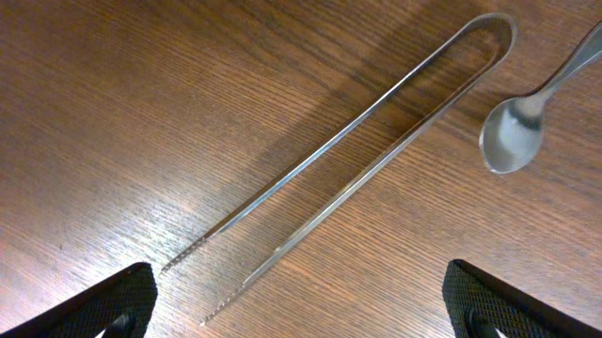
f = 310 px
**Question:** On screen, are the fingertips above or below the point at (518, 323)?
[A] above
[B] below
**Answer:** A

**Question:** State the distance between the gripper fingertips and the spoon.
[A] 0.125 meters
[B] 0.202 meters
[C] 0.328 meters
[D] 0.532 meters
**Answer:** A

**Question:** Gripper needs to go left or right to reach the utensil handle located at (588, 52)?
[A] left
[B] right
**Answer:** B

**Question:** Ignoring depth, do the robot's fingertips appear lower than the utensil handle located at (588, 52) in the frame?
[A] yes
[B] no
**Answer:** A

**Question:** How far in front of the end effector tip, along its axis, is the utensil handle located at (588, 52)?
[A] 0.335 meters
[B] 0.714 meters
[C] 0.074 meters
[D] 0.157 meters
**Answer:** C

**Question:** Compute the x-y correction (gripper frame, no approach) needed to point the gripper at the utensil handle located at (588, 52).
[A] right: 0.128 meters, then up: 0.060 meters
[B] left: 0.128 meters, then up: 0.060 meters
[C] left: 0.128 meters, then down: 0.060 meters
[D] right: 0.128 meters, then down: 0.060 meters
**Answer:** A

